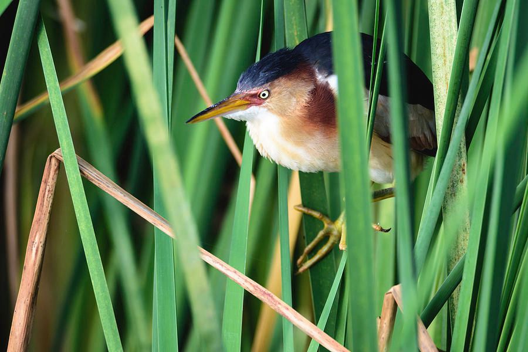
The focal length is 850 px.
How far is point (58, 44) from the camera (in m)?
0.663
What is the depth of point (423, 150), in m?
0.638
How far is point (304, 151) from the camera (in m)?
0.576
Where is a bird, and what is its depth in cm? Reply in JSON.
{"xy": [311, 119], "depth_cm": 60.9}
